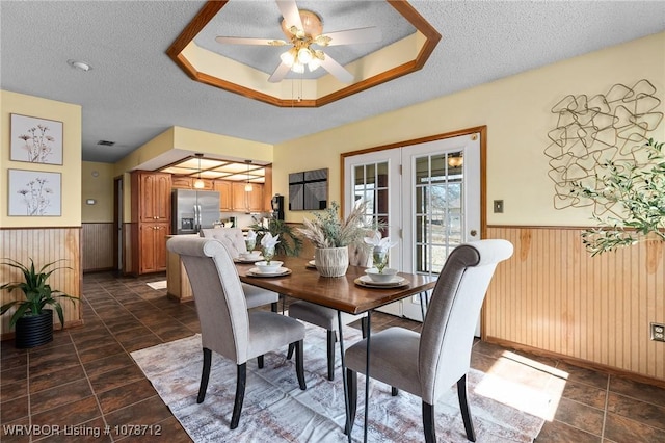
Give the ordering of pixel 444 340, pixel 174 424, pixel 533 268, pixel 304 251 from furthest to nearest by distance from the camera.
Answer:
1. pixel 304 251
2. pixel 533 268
3. pixel 174 424
4. pixel 444 340

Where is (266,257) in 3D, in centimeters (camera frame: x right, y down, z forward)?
(-46, 25, 220)

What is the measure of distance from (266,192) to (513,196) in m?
3.88

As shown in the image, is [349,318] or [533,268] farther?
[533,268]

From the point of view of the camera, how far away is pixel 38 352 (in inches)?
105

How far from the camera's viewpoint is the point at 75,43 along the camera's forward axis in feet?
7.22

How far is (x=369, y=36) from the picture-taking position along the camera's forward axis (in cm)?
199

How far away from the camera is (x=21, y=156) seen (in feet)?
9.93

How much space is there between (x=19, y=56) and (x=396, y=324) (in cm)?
394

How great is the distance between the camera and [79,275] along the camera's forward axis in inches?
134

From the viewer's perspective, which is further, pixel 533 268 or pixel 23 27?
pixel 533 268

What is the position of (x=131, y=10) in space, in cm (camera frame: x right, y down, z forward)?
(-120, -126, 187)

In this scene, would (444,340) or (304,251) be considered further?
(304,251)

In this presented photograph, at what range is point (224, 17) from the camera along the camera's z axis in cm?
223

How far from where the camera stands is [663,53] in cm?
208

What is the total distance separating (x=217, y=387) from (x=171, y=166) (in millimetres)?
4639

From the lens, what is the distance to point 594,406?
1882mm

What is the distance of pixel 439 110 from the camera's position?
3178 millimetres

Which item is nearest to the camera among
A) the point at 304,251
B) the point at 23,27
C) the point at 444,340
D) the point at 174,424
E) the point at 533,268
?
the point at 444,340

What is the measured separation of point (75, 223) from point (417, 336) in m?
3.70

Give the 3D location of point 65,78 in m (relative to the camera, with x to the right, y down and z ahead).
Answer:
(-2.32, -1.24, 2.72)

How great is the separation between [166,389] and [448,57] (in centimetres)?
310

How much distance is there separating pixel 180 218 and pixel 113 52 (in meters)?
4.25
